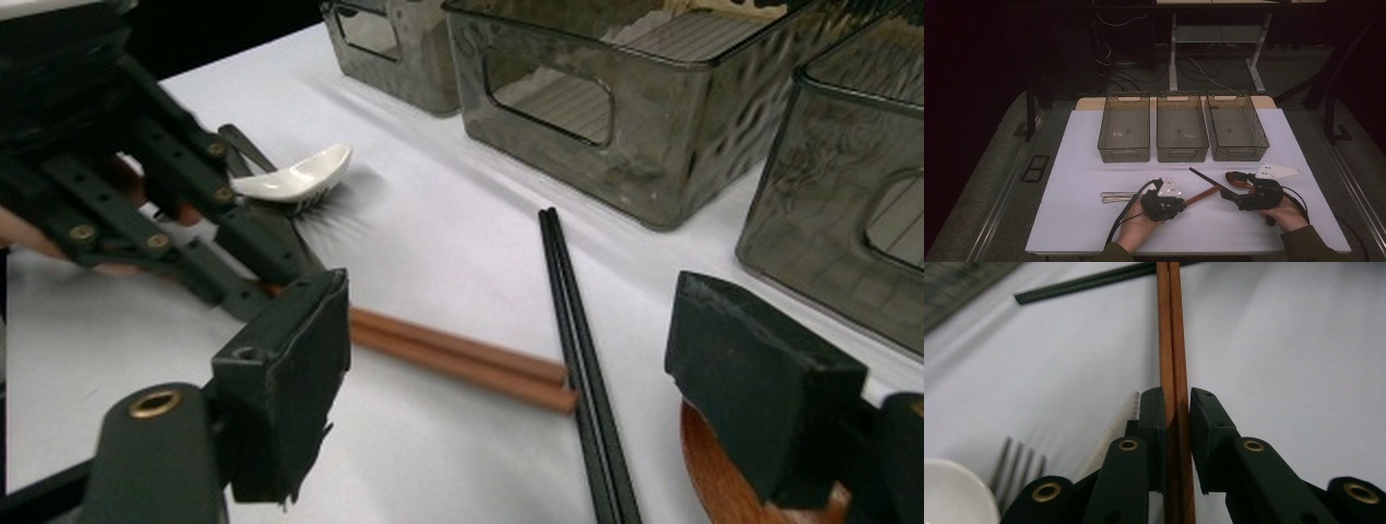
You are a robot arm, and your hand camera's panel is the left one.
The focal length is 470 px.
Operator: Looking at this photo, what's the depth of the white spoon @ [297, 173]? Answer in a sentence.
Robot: The white spoon @ [297, 173] lies at roughly 27.4 cm from the camera.
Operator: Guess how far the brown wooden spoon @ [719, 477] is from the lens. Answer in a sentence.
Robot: The brown wooden spoon @ [719, 477] is at a depth of 12.6 cm.
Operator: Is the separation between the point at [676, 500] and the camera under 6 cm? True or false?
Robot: False.
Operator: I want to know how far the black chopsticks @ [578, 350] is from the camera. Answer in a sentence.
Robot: The black chopsticks @ [578, 350] appears at a camera distance of 17.3 cm.
